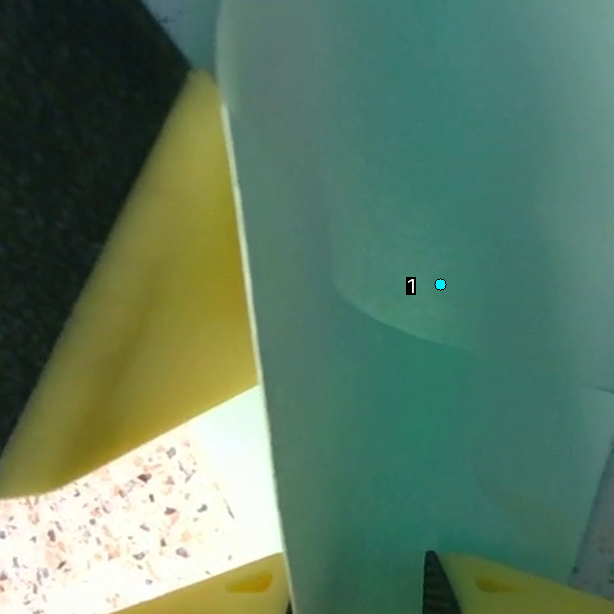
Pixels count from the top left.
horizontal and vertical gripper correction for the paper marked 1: right 10 millimetres, up 40 millimetres
